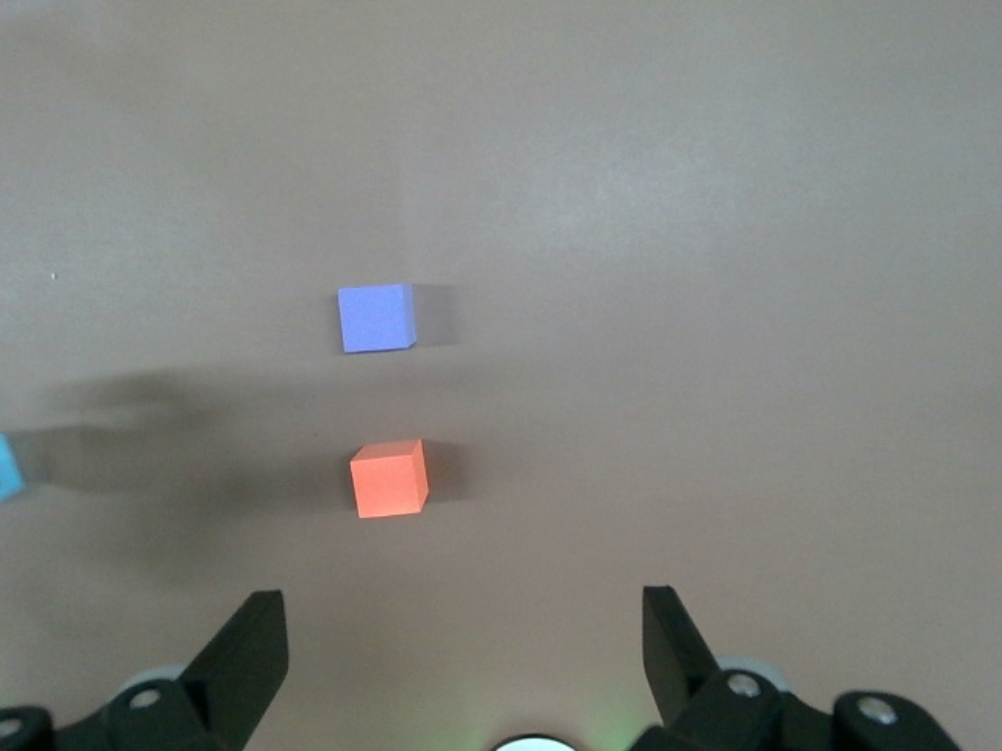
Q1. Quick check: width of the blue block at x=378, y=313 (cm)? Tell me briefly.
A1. Looks like 7 cm.

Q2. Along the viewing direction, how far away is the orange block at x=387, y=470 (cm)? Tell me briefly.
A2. Depth: 59 cm.

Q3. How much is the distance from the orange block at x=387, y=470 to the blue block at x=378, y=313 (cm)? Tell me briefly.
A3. ~15 cm

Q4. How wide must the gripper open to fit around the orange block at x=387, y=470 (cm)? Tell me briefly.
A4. Maybe 7 cm.

